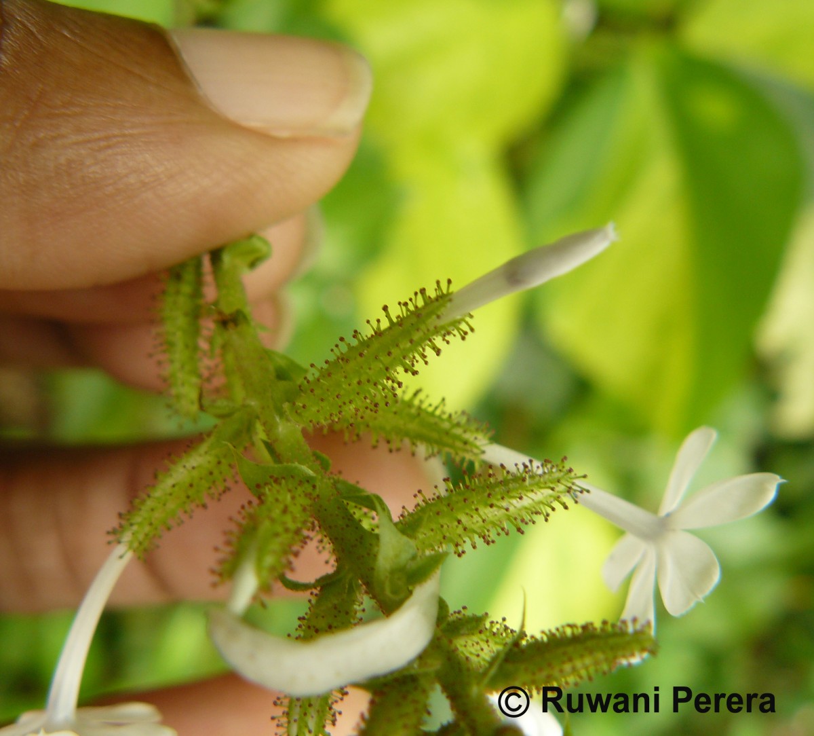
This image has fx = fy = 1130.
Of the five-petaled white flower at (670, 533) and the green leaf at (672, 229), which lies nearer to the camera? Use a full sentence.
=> Of the five-petaled white flower at (670, 533) and the green leaf at (672, 229), the one in front from the camera's view is the five-petaled white flower.
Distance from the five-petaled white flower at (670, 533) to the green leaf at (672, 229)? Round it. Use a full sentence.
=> Between the green leaf at (672, 229) and the five-petaled white flower at (670, 533), the distance is 8 cm.
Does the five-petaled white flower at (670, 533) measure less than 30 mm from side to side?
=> Yes
